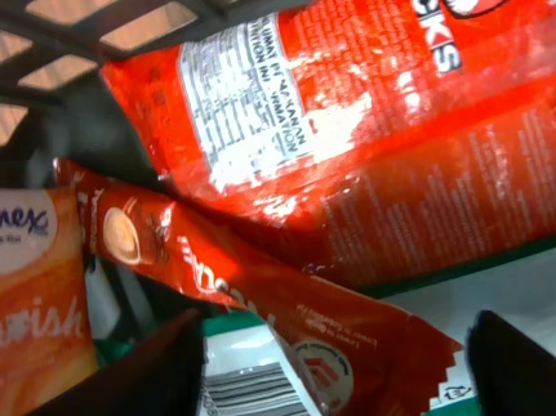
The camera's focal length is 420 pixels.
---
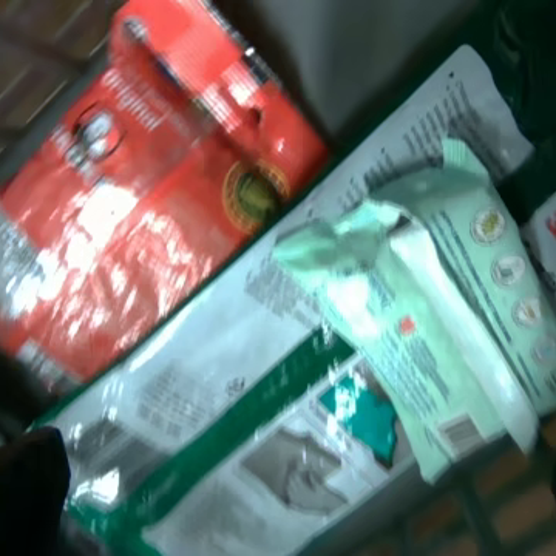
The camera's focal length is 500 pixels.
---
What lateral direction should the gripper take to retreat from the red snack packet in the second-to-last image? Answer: Left
